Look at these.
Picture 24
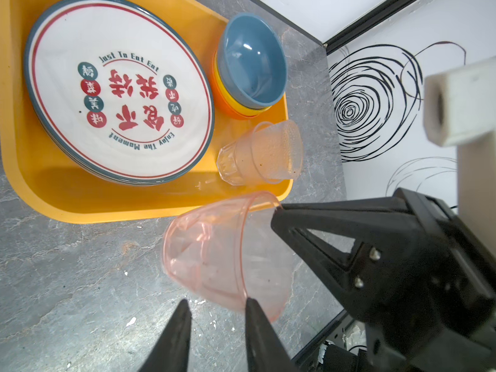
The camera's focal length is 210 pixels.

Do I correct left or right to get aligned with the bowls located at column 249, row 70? Right.
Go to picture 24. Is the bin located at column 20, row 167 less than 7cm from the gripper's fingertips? Nope.
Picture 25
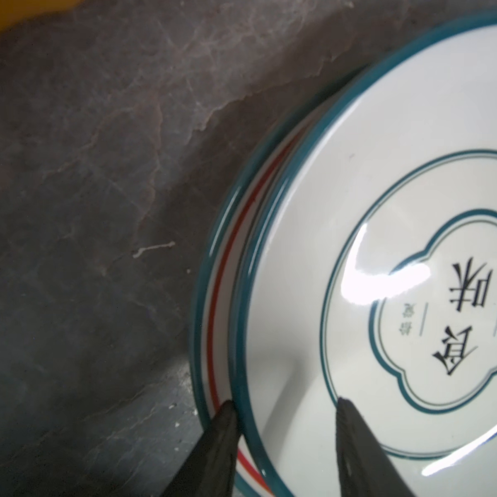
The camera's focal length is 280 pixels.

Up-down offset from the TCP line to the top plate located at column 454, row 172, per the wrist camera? Up: 6.6cm.
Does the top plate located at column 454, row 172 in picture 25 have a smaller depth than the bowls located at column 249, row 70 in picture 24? Yep.
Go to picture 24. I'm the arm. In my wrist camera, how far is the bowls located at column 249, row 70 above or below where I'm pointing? Up: 9.7cm.
